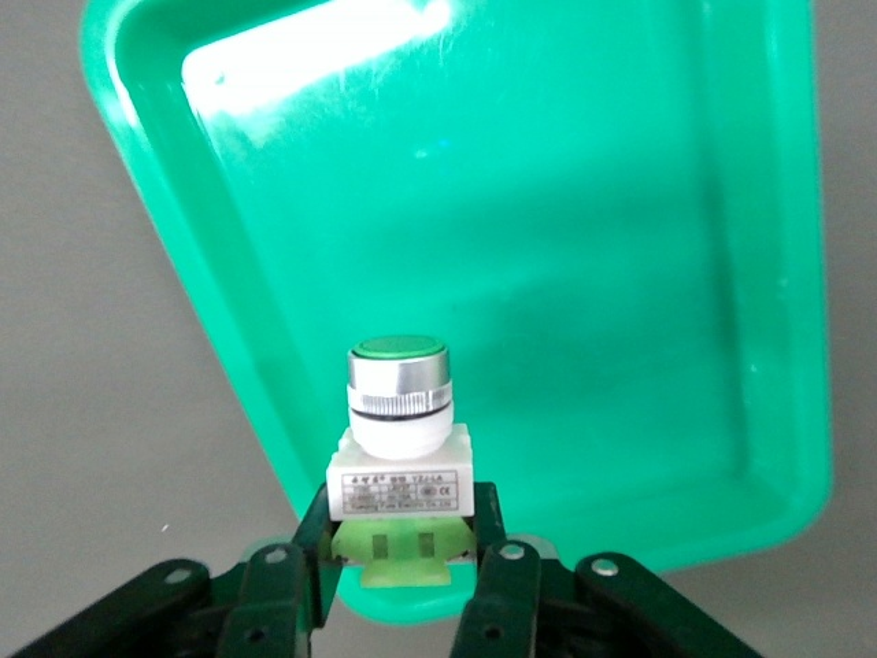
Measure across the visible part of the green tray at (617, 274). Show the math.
True span ≈ 27.3 cm
Edge pixels: (185, 285), (825, 285)
Span in pixels = 825 − 185 = 640 px
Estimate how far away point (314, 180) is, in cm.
23.9
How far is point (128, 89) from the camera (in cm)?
20.4
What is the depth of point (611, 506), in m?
0.301
